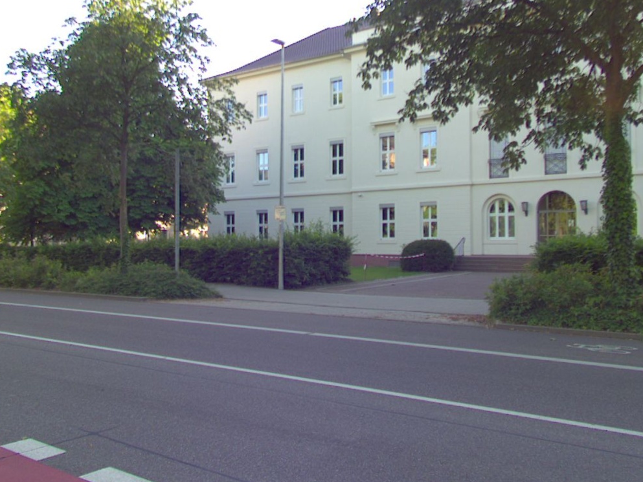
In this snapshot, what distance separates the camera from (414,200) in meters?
37.0

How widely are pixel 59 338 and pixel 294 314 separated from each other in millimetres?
5980

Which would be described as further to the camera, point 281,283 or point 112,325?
point 281,283

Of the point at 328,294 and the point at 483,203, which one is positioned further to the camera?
the point at 483,203

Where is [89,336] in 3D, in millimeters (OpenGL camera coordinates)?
(-3784, -1518, -10234)

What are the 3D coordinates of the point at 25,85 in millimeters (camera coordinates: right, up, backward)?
(-9524, 4854, -19910)

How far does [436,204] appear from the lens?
3637 cm

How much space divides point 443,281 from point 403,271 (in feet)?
16.4

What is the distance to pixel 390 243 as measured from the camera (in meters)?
37.9

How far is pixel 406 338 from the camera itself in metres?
10.6

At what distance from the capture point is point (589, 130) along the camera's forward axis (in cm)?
1506

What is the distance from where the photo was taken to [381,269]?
115 ft

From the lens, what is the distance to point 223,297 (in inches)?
761

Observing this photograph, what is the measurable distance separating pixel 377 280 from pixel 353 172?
42.9 feet

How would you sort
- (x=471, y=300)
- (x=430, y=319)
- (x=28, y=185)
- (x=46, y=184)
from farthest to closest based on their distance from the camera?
(x=46, y=184), (x=28, y=185), (x=471, y=300), (x=430, y=319)

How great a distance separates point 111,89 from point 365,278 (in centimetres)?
1450

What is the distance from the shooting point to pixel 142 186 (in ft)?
107

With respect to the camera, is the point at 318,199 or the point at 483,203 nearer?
the point at 483,203

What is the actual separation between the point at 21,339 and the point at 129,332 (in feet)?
5.83

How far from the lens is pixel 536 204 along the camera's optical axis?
109ft

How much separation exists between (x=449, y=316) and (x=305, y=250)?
27.9 ft

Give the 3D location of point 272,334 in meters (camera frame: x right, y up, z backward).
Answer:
(-0.83, -1.52, -10.80)

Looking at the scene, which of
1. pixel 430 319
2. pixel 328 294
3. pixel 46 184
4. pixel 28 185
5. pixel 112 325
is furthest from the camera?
pixel 46 184
